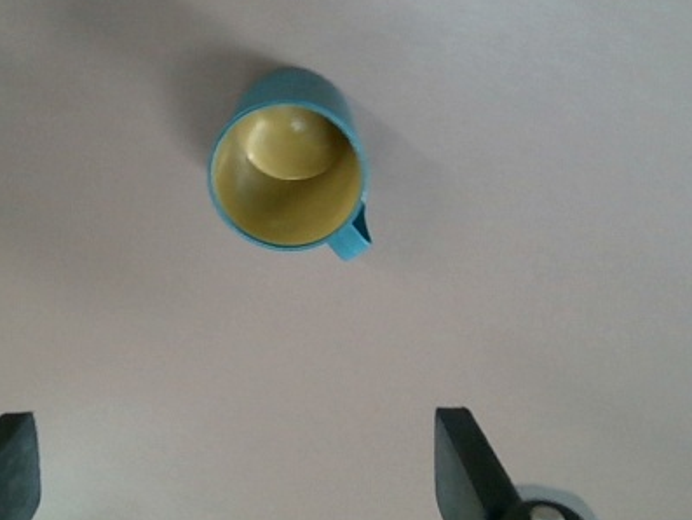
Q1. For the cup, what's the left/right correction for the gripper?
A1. Right by 1.7 centimeters.

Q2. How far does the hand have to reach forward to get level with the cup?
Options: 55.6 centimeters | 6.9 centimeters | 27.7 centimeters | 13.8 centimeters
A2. 27.7 centimeters

